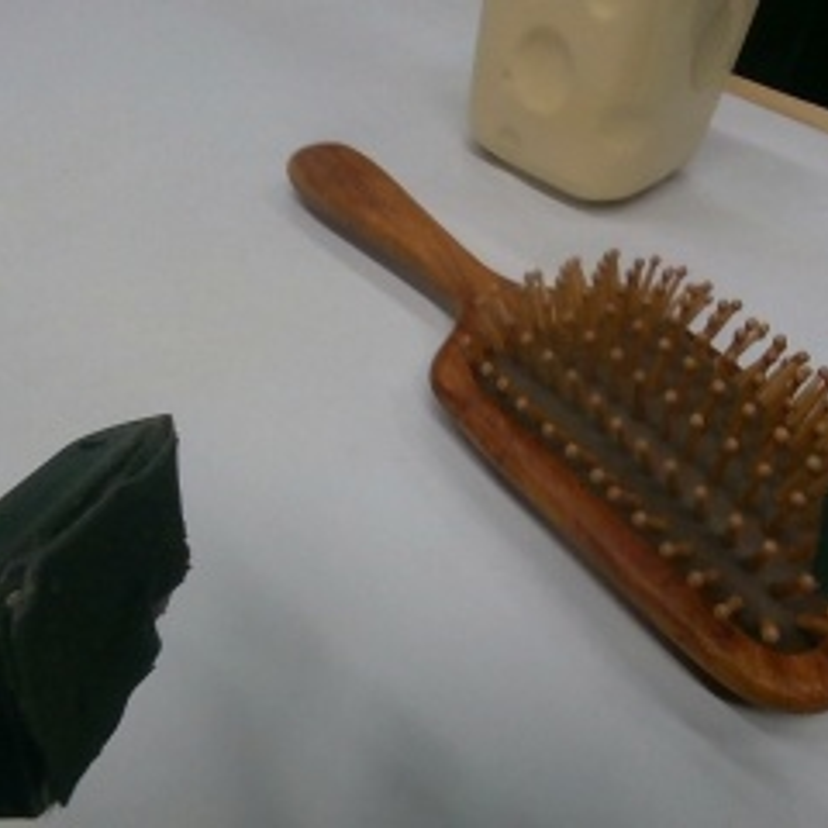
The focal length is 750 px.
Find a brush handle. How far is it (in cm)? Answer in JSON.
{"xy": [350, 191], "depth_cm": 25.6}
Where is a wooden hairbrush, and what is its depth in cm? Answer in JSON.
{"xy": [660, 432], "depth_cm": 17.7}
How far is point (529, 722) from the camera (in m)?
0.152
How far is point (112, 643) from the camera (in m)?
0.076
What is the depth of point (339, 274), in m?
0.250
